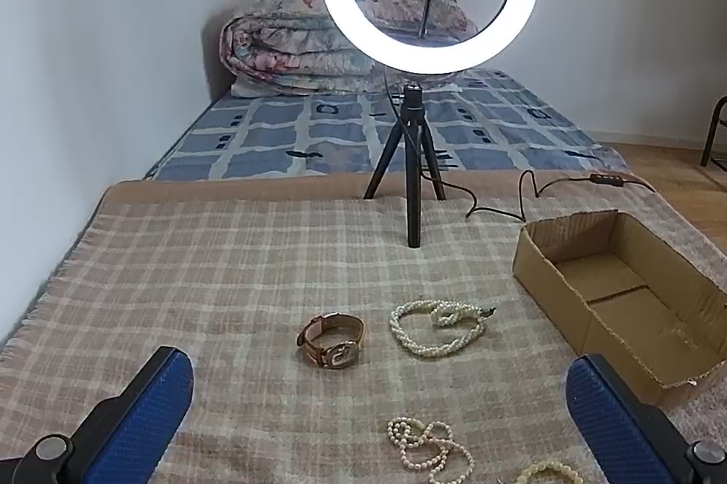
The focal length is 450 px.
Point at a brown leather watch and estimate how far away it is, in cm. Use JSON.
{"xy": [335, 356], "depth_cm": 39.4}
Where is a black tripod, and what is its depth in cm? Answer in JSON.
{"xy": [408, 119], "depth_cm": 57.1}
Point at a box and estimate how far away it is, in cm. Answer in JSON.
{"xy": [619, 293], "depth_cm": 47.2}
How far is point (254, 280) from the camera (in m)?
0.504
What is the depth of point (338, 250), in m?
0.563
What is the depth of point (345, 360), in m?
0.401
